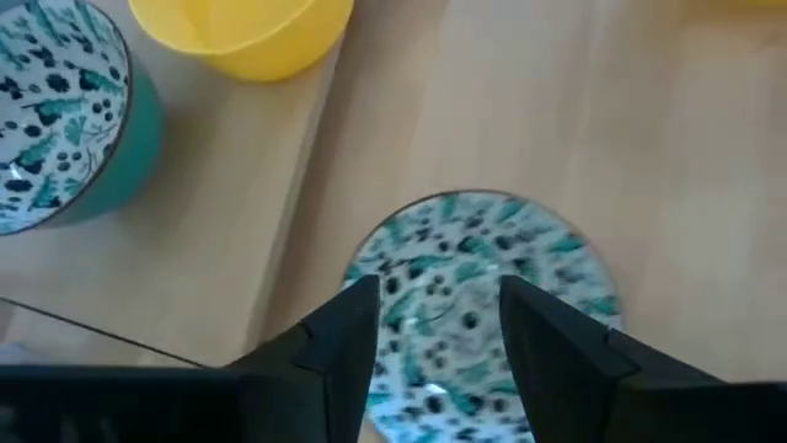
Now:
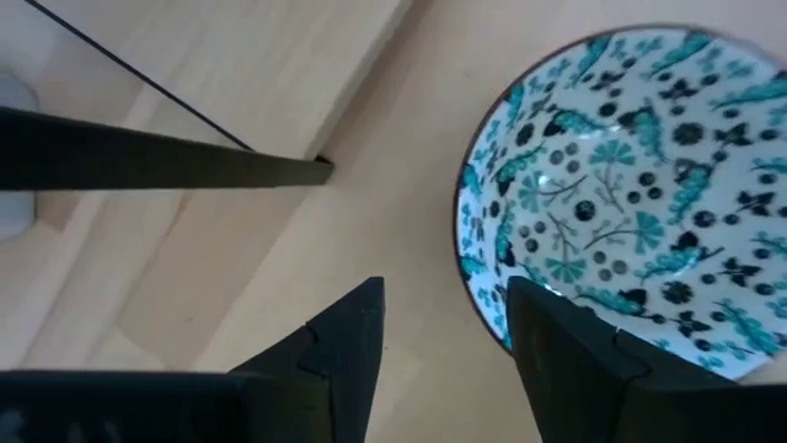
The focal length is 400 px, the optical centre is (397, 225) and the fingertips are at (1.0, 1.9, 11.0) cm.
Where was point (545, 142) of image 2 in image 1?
[415, 283]
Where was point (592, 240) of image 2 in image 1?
[485, 340]
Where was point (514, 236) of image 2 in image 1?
[422, 360]
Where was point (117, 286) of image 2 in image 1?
out of view
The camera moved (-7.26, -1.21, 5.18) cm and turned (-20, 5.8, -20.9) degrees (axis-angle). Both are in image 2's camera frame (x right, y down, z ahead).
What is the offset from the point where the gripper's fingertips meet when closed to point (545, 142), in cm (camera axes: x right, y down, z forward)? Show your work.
In image 1: (415, 283)
Lens distortion: small
With the camera's turn undone = (415, 283) rotated by (20, -5.8, 20.9) degrees = (378, 140)
Shift in x = 378 - 545 = -167 px
Pixels from centre = 378 - 397 = -19 px
Depth = (focal length * move right - pixels from centre * move ahead) / shift = (400 * (-7.26) - (-19) * 5.18) / (-167) = (-2904 - (-98.42)) / (-167) = -2805.58 / (-167) = 16.8 cm
Right of the camera = (x - centre x) * depth / focal length = (545 - 397) * 16.8 / 400 = 6.2 cm
Down from the camera = (y - centre y) * depth / focal length = (142 - 225) * 16.8 / 400 = -3.5 cm
Offset = (right, down, depth) - fingertips = (6.2, -3.5, 16.8) - (1.0, 1.9, 11.0) = (5.2, -5.4, 5.8) cm
Between the fingers? no
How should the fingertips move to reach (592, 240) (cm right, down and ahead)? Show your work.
In image 1: (485, 340)
Lens distortion: small
With the camera's turn undone = (485, 340) rotated by (20, -5.8, 20.9) degrees = (421, 215)
Shift in x = 421 - 592 = -171 px
Pixels from centre = 421 - 397 = 24 px
Depth = (focal length * move right - pixels from centre * move ahead) / shift = (400 * (-7.26) - 24 * 5.18) / (-171) = (-2904 - 124.32) / (-171) = -3028.32 / (-171) = 17.7 cm
Right of the camera = (x - centre x) * depth / focal length = (592 - 397) * 17.7 / 400 = 8.6 cm
Down from the camera = (y - centre y) * depth / focal length = (240 - 225) * 17.7 / 400 = 0.7 cm
Offset = (right, down, depth) - fingertips = (8.6, 0.7, 17.7) - (1.0, 1.9, 11.0) = (7.6, -1.2, 6.7) cm
Between the fingers? no
